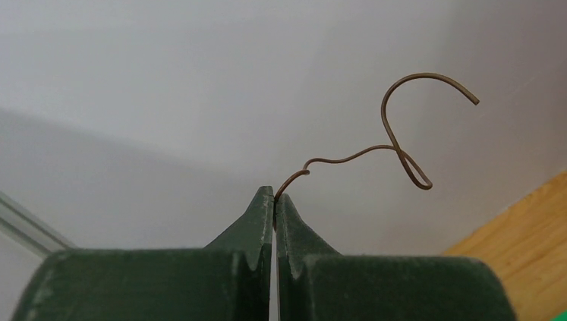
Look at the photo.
distance from camera to the surface at (x=524, y=215)?
1. 66.2 centimetres
2. 40.3 centimetres
Answer:
1
Find how much deeper the surface at (x=555, y=211) is than the surface at (x=174, y=42) in this image.
1. 79.7 centimetres
2. 38.0 centimetres
3. 167.1 centimetres
4. 18.2 centimetres
Answer:
4
From the camera's point of view, is the surface at (x=112, y=228) more than 40 centimetres away?
1. Yes
2. No
Answer:
1
Which is closer to the camera if you compare the surface at (x=389, y=309) and the surface at (x=103, y=217)?
1. the surface at (x=103, y=217)
2. the surface at (x=389, y=309)
Answer:
2
the depth at the surface at (x=223, y=270)?
1. 2.5 centimetres
2. 3.7 centimetres
Answer:
2
Please give distance of the surface at (x=112, y=228) from the surface at (x=174, y=42).
1. 32.6 centimetres
2. 20.0 centimetres
Answer:
1
